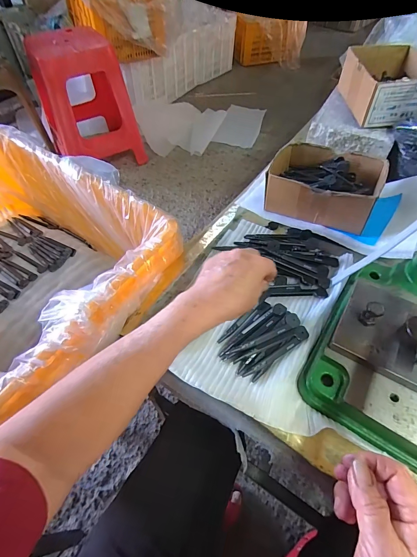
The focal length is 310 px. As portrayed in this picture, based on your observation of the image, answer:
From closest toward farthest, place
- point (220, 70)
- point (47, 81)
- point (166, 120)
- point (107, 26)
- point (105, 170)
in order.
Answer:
point (105, 170) < point (47, 81) < point (107, 26) < point (166, 120) < point (220, 70)

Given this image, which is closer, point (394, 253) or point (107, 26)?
point (394, 253)

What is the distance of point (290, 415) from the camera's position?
0.327m

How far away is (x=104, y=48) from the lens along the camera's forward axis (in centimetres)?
105.6

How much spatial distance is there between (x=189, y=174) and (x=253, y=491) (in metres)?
1.188

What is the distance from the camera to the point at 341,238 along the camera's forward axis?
46.4cm

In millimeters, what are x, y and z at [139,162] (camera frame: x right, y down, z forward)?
(-313, -525, 1407)

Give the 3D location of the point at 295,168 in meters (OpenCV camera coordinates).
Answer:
(0.148, -0.186, 0.529)

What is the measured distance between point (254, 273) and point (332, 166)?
29.6 centimetres

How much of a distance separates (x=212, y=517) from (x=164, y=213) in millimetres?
413

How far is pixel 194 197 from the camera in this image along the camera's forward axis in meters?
1.323

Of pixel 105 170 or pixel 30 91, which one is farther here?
pixel 30 91

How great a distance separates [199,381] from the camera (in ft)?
1.113

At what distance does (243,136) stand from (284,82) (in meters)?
0.644

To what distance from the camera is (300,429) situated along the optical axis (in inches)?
12.46

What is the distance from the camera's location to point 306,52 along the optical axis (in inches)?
92.09

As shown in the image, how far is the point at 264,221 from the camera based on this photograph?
0.506 m

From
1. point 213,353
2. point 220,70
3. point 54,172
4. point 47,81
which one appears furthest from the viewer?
point 220,70

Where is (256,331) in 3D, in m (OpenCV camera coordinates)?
(0.058, 0.064, 0.375)

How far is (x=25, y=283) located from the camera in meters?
0.587

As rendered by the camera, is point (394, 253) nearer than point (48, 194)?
Yes

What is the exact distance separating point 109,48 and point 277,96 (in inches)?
41.58

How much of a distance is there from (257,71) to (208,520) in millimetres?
2252
